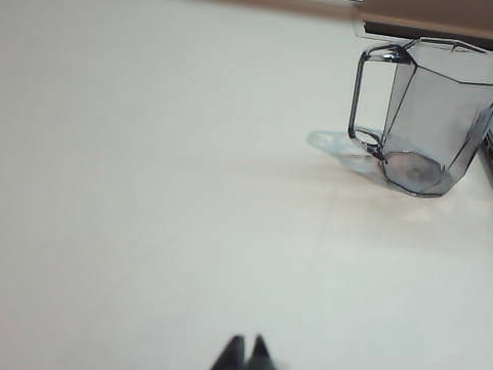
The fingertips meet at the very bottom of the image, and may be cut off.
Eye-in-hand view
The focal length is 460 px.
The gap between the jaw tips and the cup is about 260 millimeters.
